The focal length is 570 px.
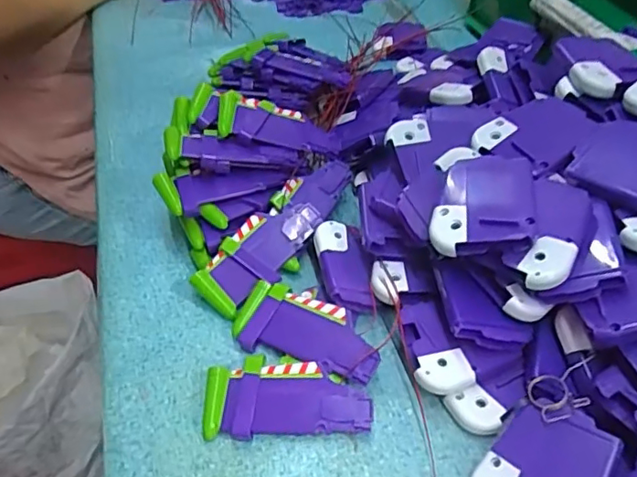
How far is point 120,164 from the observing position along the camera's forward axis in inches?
18.16

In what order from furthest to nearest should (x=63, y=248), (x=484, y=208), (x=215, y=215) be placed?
(x=63, y=248)
(x=215, y=215)
(x=484, y=208)

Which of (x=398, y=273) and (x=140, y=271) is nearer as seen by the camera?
(x=398, y=273)

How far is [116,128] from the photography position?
1.646 feet

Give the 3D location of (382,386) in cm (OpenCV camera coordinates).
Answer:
(3.5, 8.2, 31.9)

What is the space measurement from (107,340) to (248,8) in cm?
41.9

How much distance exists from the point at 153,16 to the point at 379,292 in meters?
0.47

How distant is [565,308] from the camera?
0.30 metres

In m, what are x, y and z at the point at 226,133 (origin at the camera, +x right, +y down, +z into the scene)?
(-0.065, -0.072, 0.392)

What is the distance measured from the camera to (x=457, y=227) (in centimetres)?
29.5

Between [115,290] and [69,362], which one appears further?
[69,362]

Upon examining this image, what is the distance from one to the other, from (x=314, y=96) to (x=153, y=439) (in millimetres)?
292

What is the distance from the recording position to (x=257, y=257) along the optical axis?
36.2cm

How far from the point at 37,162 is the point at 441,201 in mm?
562

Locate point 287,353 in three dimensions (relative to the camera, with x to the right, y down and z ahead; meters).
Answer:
(-0.018, 0.066, 0.326)

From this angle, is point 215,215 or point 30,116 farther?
point 30,116

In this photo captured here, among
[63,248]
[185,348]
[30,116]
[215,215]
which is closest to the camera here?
[185,348]

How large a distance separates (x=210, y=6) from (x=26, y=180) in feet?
1.04

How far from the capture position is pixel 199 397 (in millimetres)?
319

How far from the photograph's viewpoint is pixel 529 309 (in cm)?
29.5

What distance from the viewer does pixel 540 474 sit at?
0.26 m

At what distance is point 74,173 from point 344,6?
382 millimetres

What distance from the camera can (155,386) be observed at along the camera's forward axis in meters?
0.32
